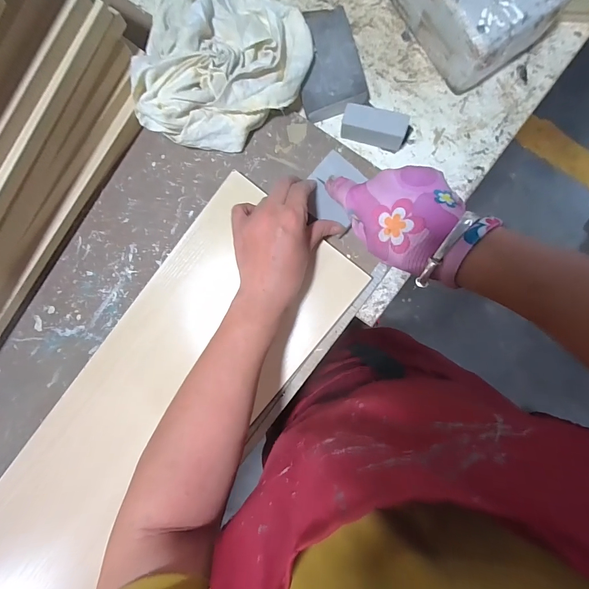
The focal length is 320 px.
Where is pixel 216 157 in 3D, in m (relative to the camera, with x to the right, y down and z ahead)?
(-0.094, -0.161, 0.389)

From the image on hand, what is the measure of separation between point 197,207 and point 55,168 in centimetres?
14.9

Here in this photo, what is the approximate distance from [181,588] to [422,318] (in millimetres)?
1218

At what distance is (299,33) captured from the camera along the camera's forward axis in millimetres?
362

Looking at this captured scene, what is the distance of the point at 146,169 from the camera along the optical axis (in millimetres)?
391

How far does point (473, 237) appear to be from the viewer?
23.1 centimetres

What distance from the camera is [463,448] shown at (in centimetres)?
18.1

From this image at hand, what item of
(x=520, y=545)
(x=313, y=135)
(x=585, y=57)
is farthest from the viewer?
(x=585, y=57)

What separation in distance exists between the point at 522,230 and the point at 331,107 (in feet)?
4.35

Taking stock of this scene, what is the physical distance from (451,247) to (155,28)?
38.4 centimetres

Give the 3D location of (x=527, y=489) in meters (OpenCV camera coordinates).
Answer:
(0.107, 0.091, 0.149)

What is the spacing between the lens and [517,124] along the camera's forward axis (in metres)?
0.39

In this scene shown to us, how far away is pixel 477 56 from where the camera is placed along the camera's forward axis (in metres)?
0.33

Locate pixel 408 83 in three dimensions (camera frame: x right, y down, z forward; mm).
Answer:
(132, -245, 395)

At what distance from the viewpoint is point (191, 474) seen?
0.736 feet

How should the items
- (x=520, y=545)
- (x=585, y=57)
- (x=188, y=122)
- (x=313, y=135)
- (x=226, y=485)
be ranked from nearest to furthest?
(x=520, y=545), (x=226, y=485), (x=188, y=122), (x=313, y=135), (x=585, y=57)

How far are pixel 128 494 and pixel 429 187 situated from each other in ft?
1.07

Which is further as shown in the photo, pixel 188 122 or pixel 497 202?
pixel 497 202

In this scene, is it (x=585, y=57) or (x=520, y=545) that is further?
(x=585, y=57)

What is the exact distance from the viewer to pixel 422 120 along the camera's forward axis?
0.39 m

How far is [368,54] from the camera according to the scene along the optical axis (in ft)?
1.30

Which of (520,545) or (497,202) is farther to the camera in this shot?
(497,202)

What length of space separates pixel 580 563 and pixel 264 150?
0.41m
